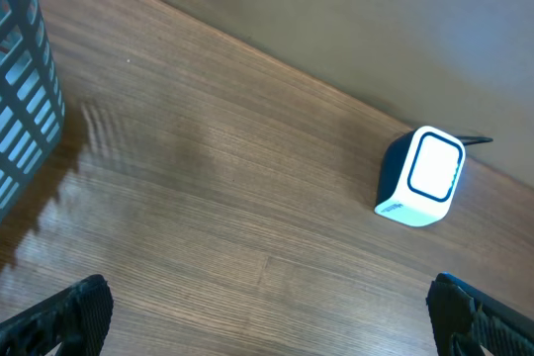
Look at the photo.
**lateral offset of the white barcode scanner near (423, 161) from the gripper fingers?**
20.2 centimetres to the right.

**20 centimetres forward along the gripper axis — would that still leave it short of the white barcode scanner near (423, 161)? Return a boolean.**
True

